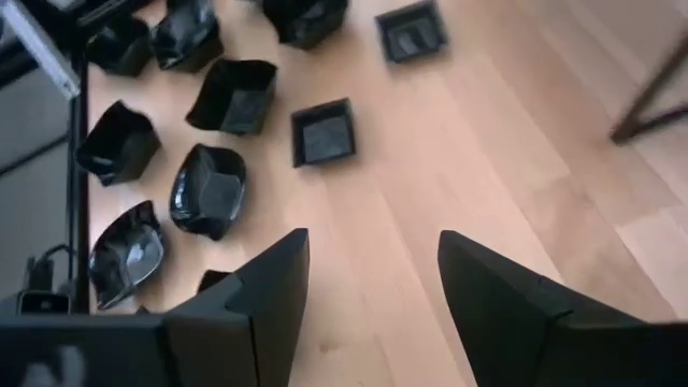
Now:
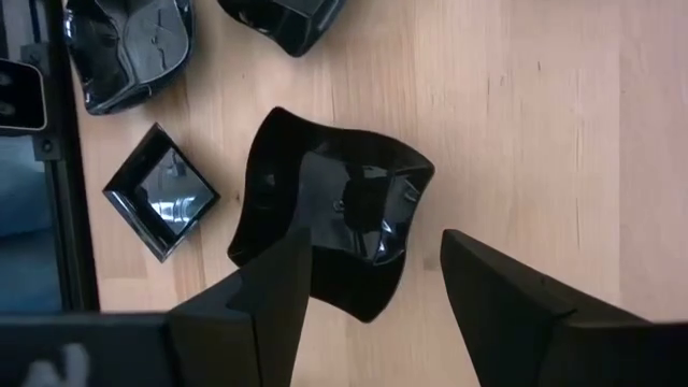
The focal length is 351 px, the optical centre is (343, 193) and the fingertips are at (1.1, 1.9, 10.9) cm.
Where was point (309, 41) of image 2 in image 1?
[225, 230]
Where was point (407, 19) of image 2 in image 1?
[278, 207]
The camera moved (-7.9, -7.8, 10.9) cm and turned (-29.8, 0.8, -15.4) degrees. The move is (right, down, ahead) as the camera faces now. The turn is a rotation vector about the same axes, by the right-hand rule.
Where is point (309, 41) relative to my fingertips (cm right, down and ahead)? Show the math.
In image 1: (225, 230)
Lens distortion: small
Without the rotation = (225, 230) rotated by (29.8, -0.8, 15.4) degrees = (226, 1)
Parallax in x = 226 - 309 = -83 px
Pixels from centre = 226 - 343 = -117 px
Depth = (focal length × move right - pixels from centre × move ahead) / parallax = (351 × (-7.9) - (-117) × 10.9) / (-83) = (-2772.9 - (-1275.3)) / (-83) = -1497.6 / (-83) = 18.0 cm
Right of the camera = (x - centre x) × depth / focal length = (309 - 343) × 18.0 / 351 = -1.7 cm
Down from the camera = (y - centre y) × depth / focal length = (41 - 193) × 18.0 / 351 = -7.8 cm
Offset = (right, down, depth) - fingertips = (-1.7, -7.8, 18.0) - (1.1, 1.9, 10.9) = (-2.8, -9.7, 7.1) cm
Is that point where the fingertips would close? no
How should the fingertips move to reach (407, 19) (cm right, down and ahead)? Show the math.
In image 1: (278, 207)
Lens distortion: small
Without the rotation = (278, 207) rotated by (29.8, -0.8, 15.4) degrees = (289, -10)
Parallax in x = 289 - 407 = -118 px
Pixels from centre = 289 - 343 = -54 px
Depth = (focal length × move right - pixels from centre × move ahead) / parallax = (351 × (-7.9) - (-54) × 10.9) / (-118) = (-2772.9 - (-588.6)) / (-118) = -2184.3 / (-118) = 18.5 cm
Right of the camera = (x - centre x) × depth / focal length = (407 - 343) × 18.5 / 351 = 3.4 cm
Down from the camera = (y - centre y) × depth / focal length = (19 - 193) × 18.5 / 351 = -9.2 cm
Offset = (right, down, depth) - fingertips = (3.4, -9.2, 18.5) - (1.1, 1.9, 10.9) = (2.3, -11.1, 7.6) cm
Is that point where the fingertips would close? no
